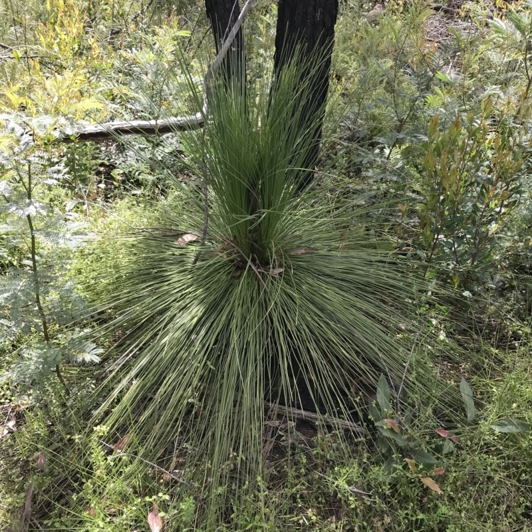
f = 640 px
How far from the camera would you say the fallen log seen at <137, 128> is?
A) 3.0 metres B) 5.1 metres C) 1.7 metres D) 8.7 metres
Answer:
A
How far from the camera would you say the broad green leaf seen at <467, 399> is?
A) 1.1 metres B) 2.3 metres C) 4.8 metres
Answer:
B
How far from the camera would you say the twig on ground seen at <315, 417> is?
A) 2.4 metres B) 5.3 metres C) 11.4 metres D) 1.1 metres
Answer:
A
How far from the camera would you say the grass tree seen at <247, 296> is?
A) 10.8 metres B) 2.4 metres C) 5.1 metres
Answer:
B
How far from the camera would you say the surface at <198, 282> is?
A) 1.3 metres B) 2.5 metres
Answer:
B
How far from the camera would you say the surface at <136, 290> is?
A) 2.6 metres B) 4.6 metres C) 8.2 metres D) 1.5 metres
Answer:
A
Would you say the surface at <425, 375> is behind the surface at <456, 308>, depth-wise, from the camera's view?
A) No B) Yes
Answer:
A
